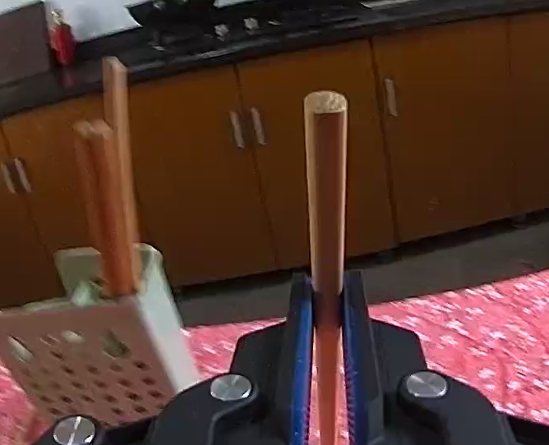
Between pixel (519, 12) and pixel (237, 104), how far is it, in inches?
Roughly 34.1 in in a straight line.
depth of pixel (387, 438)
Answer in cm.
It's roughly 7.4 cm from the lens.
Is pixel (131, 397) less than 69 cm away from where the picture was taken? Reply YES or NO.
YES
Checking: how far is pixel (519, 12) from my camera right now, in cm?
Looks like 125.6 cm.
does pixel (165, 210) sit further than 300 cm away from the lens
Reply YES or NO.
NO
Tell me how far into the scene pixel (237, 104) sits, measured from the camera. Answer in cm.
Depth: 138.7 cm.
